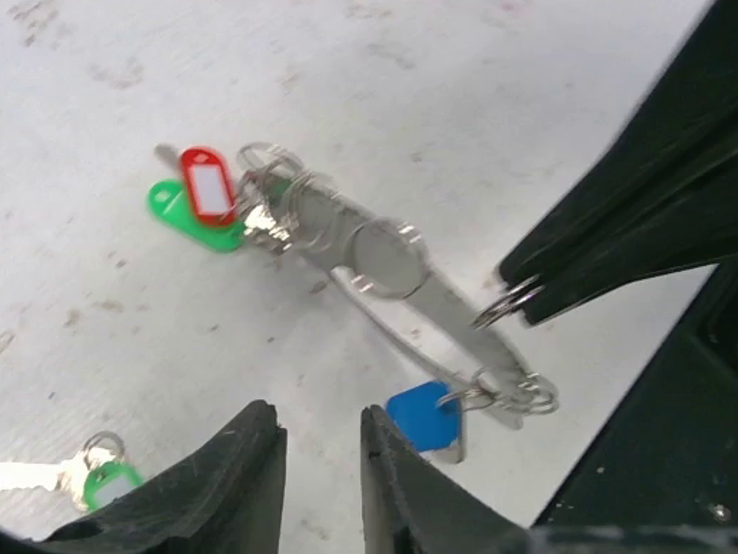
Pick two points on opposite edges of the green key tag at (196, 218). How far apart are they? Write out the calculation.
Physical size ~ 5.0 cm
Endpoints: (151, 187), (238, 247)
Size in pixels = sqrt((238 - 151)**2 + (247 - 187)**2) = 106 px
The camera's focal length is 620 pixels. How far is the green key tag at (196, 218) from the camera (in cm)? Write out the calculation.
Depth = focal length * physical size / size in pixels = 620 * 5.0 / 106 = 29.2 cm
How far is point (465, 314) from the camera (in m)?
0.16
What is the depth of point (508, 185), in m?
0.36
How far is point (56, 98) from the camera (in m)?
0.29
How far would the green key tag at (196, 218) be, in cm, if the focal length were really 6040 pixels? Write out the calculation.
Depth = focal length * physical size / size in pixels = 6040 * 5.0 / 106 = 284.9 cm
